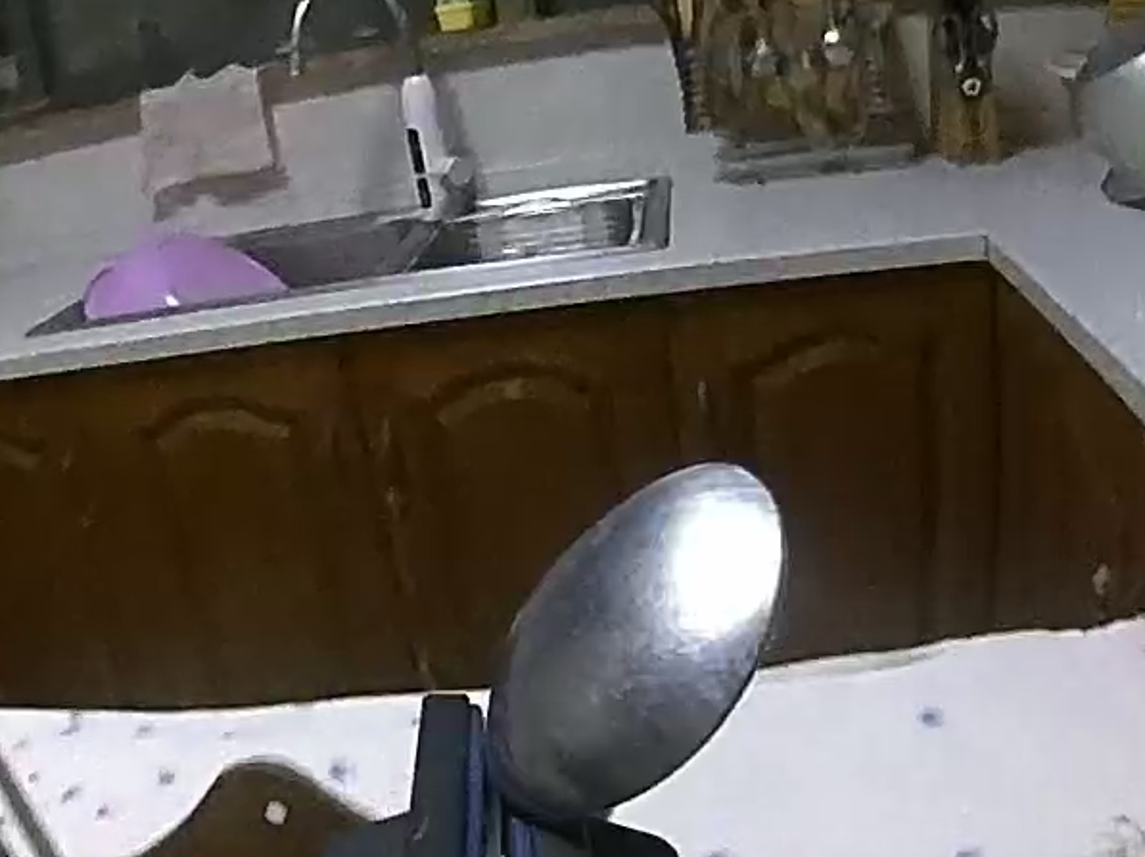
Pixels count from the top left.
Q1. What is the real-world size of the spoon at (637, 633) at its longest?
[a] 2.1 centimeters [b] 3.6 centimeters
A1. b

